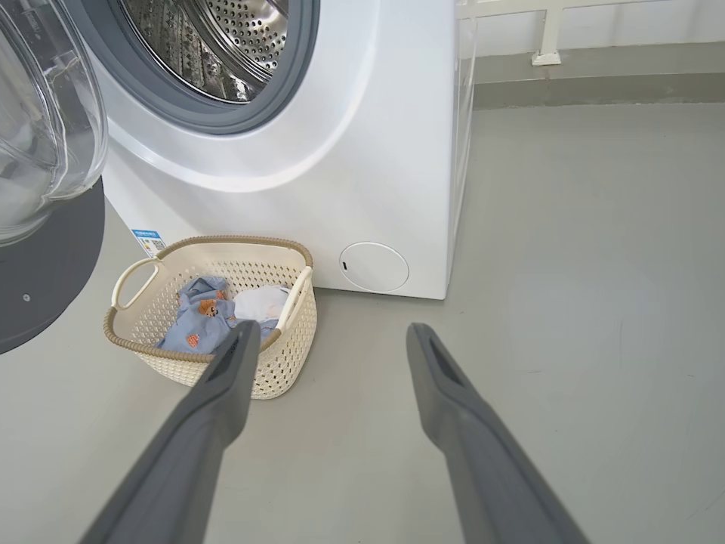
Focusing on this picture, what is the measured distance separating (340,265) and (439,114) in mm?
270

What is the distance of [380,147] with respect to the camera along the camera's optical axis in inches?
16.85

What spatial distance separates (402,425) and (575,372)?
22.5 centimetres

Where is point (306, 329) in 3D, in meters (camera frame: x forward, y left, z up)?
(0.530, 0.080, -0.082)

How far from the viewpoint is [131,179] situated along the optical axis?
0.57 meters

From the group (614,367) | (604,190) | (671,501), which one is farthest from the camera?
(604,190)

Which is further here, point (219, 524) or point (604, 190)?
point (604, 190)

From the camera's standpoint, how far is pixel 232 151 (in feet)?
1.65

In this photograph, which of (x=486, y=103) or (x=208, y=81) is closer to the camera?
(x=208, y=81)

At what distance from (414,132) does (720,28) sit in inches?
44.56

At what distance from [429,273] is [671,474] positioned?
332mm

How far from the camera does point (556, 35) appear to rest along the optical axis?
986 millimetres

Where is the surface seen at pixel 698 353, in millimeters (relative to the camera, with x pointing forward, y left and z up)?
(494, -409, -100)

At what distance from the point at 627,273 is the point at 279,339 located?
1.699 ft

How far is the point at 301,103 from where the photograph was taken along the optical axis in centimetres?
43.0

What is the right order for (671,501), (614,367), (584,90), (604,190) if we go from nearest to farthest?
(671,501), (614,367), (604,190), (584,90)

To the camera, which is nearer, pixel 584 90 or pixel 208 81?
pixel 208 81

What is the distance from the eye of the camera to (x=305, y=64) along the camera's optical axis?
1.312 ft

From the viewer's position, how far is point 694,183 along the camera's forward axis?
72.2 centimetres

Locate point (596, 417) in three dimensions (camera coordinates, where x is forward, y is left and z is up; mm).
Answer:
(457, -265, -166)

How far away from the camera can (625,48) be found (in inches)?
41.07

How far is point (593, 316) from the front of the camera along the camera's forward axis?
553 mm

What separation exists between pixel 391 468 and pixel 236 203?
0.41 meters
